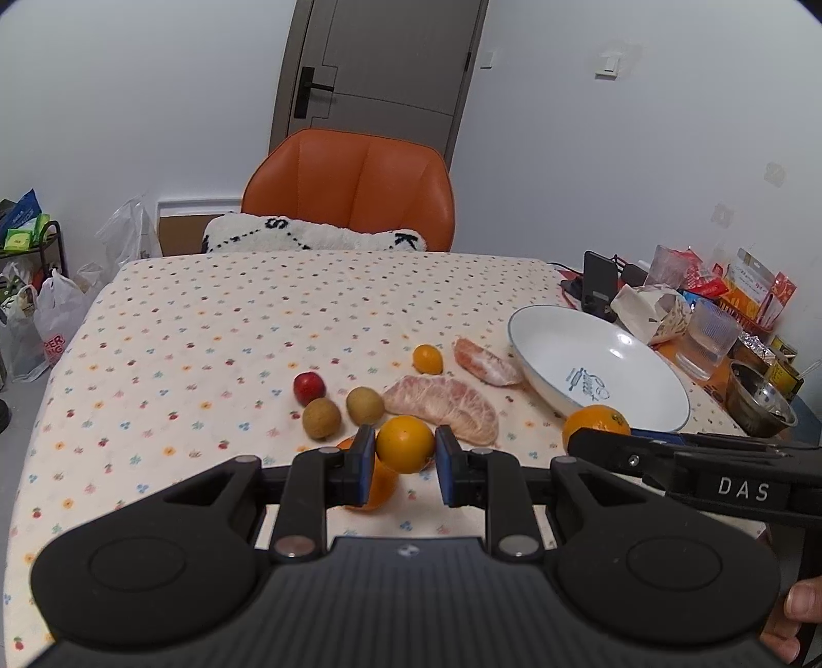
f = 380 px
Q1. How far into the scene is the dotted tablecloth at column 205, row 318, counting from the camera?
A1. 33.1 centimeters

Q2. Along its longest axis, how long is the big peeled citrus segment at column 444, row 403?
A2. 8.4 centimeters

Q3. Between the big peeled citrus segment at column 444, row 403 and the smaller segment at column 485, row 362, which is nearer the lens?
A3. the big peeled citrus segment

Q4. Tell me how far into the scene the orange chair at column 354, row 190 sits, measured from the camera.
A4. 83.5 centimeters

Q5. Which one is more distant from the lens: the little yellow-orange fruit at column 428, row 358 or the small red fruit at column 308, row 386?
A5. the little yellow-orange fruit

